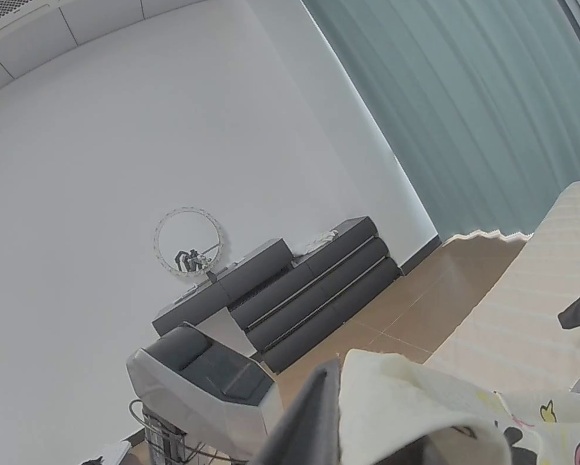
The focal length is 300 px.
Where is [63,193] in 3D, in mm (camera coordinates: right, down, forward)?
(-1678, -250, 2003)

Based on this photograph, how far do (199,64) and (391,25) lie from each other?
1566 mm

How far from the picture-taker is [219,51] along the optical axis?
7.651 ft

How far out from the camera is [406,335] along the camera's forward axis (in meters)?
1.594

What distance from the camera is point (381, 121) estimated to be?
2.198 meters

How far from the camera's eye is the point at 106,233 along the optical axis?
2072 millimetres

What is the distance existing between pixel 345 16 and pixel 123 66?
1.791 metres

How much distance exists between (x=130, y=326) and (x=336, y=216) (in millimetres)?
1787

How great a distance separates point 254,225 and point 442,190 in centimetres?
144.1

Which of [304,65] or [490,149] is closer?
[490,149]

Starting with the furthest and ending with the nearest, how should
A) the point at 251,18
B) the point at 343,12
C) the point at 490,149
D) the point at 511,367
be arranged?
the point at 251,18
the point at 343,12
the point at 490,149
the point at 511,367

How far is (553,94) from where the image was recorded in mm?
991

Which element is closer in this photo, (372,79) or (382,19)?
(382,19)

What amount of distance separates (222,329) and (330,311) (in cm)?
77.7

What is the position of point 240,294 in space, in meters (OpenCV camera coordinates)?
(-0.320, 0.397, 1.975)

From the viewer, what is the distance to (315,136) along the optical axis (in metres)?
2.237

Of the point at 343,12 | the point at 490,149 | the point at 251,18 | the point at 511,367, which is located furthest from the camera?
the point at 251,18

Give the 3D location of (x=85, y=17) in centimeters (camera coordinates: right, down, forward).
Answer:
(-164.5, -156.6, 180.2)

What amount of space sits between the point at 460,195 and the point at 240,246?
1657 mm

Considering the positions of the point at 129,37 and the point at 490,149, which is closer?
the point at 490,149

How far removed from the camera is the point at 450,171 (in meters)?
1.875

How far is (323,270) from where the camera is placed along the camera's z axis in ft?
6.977

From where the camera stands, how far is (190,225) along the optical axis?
222.5cm
